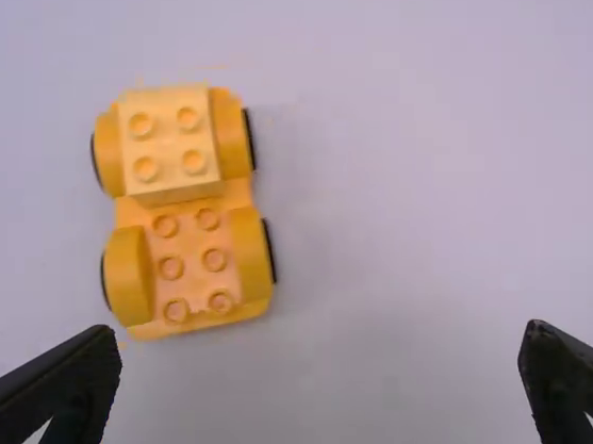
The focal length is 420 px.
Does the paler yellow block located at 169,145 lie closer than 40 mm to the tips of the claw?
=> no
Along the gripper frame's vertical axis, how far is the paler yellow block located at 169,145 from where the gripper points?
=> 24 mm up
